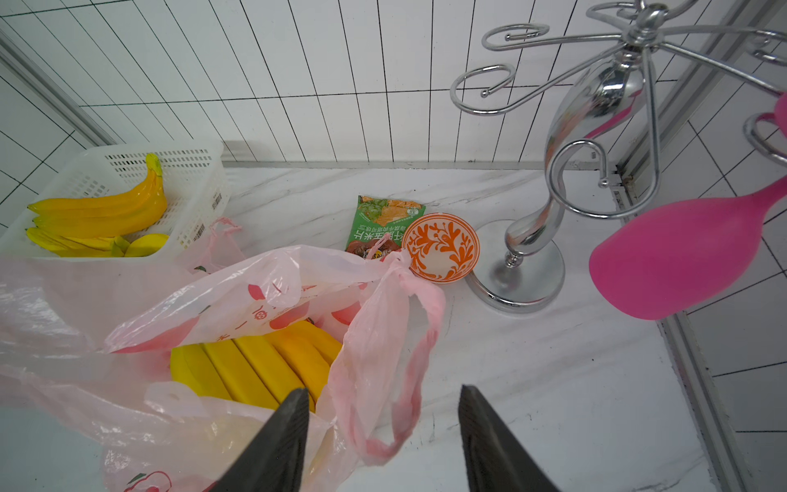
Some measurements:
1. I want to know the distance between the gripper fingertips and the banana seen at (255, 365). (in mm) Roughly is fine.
Approximately 290 millimetres.
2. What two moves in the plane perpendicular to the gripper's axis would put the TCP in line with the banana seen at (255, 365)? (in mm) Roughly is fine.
153 millimetres left; 178 millimetres down.
